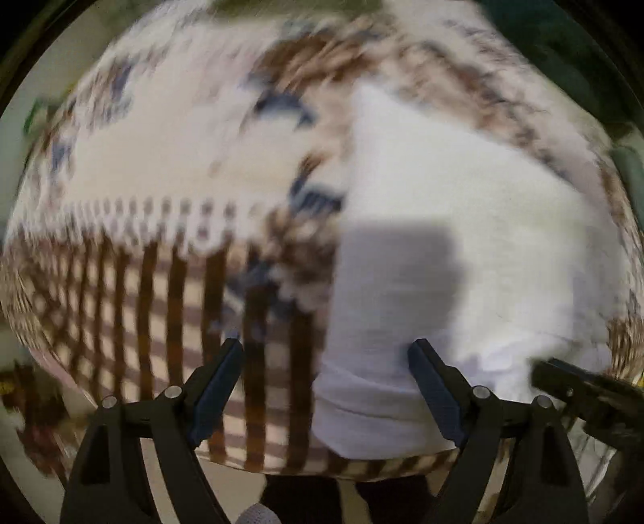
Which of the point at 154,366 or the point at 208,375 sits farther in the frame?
the point at 154,366

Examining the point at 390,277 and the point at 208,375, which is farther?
the point at 390,277

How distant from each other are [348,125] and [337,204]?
3.16 inches

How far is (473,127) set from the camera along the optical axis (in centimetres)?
19.0

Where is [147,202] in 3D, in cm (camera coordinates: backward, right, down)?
(-16.4, -15.5, -6.1)

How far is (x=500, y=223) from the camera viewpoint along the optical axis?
152mm

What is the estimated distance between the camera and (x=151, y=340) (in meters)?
0.15

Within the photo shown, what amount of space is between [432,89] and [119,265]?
35.7 centimetres

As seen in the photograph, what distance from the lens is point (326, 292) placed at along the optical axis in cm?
15.7

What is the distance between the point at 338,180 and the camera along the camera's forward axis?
17.3 cm

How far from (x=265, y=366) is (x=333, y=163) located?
0.504ft

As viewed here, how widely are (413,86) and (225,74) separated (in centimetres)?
21.0

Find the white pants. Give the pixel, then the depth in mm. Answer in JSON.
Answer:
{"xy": [462, 181], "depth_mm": 156}

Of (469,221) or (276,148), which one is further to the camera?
(276,148)

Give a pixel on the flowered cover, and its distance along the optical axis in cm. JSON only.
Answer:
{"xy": [161, 161], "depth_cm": 17.2}

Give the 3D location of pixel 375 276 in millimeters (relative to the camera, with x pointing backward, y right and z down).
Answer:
(-143, 29, 2)

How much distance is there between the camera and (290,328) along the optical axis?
0.15 m

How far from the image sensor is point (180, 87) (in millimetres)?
191

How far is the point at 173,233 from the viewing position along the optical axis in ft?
0.53

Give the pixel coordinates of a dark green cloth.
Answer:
[563,40]
